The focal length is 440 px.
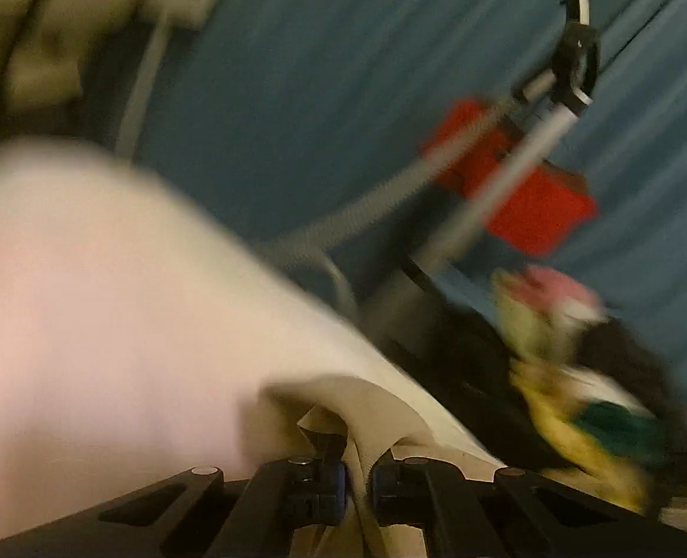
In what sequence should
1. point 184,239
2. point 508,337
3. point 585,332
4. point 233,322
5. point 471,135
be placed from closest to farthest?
point 233,322, point 184,239, point 471,135, point 585,332, point 508,337

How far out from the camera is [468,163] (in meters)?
0.761

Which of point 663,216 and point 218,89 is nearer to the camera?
point 663,216

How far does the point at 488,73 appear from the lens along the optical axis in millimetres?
1032

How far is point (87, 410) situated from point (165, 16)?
4.256ft

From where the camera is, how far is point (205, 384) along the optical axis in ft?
0.749

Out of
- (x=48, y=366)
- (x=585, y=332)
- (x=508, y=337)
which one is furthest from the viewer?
(x=508, y=337)

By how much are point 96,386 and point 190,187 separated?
4.395 ft

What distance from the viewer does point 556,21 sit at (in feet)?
3.009

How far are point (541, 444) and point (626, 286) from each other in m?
0.643

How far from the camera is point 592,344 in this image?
82.8cm

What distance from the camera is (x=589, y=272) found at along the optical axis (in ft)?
3.711

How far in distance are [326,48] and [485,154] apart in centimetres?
65.9

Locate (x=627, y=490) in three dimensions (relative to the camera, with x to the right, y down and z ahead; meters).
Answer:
(0.682, 0.486, 0.798)

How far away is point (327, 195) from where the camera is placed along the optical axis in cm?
128.7

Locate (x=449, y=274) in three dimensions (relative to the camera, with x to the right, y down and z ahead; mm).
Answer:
(262, -13, 1076)

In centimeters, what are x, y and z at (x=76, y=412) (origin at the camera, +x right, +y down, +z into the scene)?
(-12.8, 5.9, 17.4)

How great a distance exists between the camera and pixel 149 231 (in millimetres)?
295

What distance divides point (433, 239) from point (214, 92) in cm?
93.3

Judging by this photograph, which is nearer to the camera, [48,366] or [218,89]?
[48,366]

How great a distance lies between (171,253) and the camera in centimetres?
29.0

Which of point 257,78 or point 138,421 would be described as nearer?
point 138,421

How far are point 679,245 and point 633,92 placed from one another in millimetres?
459
